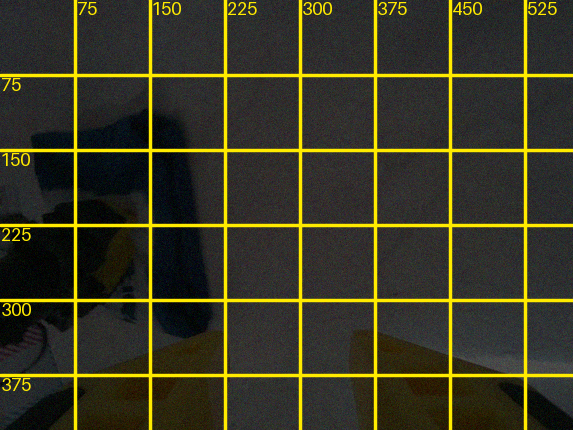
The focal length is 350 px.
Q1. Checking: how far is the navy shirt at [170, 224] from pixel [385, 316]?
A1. 7.6 in

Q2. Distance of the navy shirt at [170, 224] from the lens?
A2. 12.2 in

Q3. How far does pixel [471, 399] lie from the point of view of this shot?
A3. 2.3 in

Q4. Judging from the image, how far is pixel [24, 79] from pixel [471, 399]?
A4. 22.0 in

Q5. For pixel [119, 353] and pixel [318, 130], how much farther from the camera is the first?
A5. 9.0 in

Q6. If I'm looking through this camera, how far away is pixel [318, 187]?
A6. 9.3 in

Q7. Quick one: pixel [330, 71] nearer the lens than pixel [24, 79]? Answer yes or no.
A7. yes

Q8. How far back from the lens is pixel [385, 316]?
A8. 9.0 in

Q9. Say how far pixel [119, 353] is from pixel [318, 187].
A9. 14.9 in

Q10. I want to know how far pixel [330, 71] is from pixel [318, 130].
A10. 1.4 in

